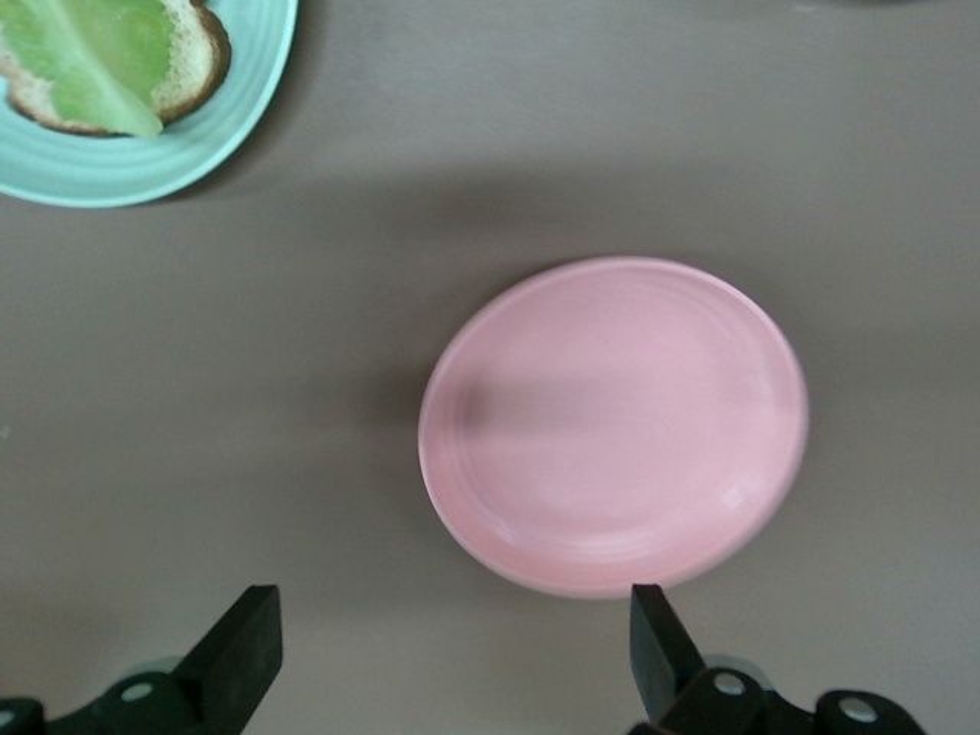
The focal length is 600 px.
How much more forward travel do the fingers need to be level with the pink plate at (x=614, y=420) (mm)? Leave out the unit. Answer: 166
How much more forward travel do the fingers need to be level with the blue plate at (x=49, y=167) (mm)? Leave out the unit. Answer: 107
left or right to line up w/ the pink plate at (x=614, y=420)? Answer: right
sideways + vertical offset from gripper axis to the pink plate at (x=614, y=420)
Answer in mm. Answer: right by 76, up by 22
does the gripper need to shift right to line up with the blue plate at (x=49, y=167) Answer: No.
